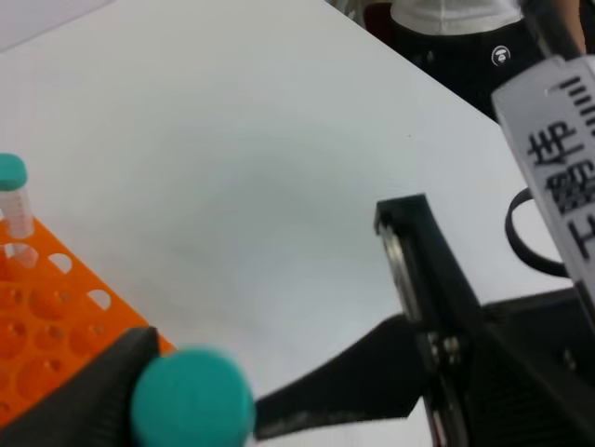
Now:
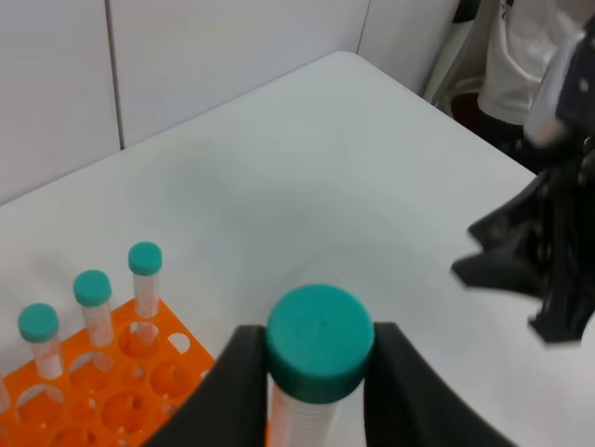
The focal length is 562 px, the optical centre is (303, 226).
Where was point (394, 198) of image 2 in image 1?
[299, 109]
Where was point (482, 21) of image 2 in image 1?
out of view
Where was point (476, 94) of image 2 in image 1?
[389, 4]
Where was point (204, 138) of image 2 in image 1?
[88, 43]
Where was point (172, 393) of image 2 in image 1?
[55, 315]
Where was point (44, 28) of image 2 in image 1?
out of view
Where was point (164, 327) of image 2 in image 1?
[41, 247]
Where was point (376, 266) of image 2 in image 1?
[280, 179]
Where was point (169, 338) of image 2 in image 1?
[49, 259]
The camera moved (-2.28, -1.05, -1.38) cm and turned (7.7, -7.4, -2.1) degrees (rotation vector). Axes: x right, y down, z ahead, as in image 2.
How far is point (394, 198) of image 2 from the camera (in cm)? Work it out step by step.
In image 1: (299, 109)
Lens distortion: small
Corrected for the turn = (299, 109) rotated by (-7.7, 7.4, 2.1) degrees = (374, 187)
Disparity in x = 374 - 394 = -20 px
Pixels from centre = 374 - 303 = 71 px
Depth = (focal length * move right - pixels from centre * move ahead) / disparity = (562 * (-2.28) - 71 * (-1.38)) / (-20) = (-1281.36 - (-97.98)) / (-20) = -1183.38 / (-20) = 59.2 cm
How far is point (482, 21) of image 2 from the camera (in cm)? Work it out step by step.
In image 1: out of view, so can't triangulate
Depth ≈ 109.1 cm
